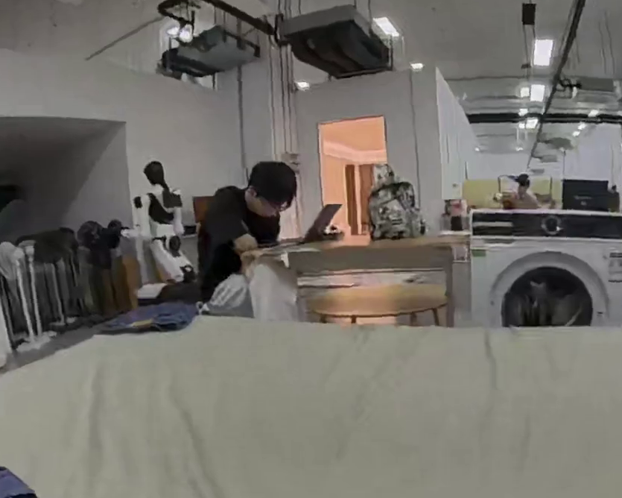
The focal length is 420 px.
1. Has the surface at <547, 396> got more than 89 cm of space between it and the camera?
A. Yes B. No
B
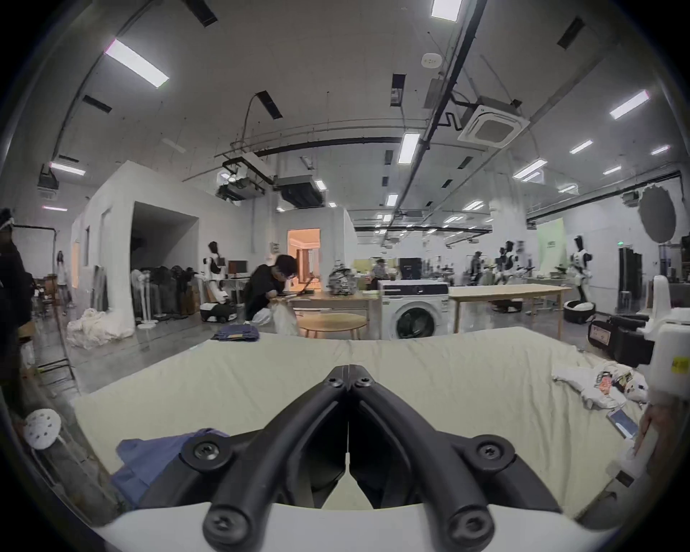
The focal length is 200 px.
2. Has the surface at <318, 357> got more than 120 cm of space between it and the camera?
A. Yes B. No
B
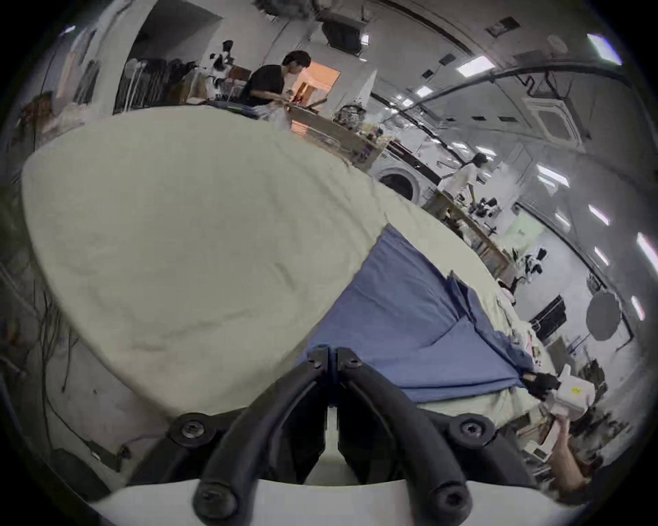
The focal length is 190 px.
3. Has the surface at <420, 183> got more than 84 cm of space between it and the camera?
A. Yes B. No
A
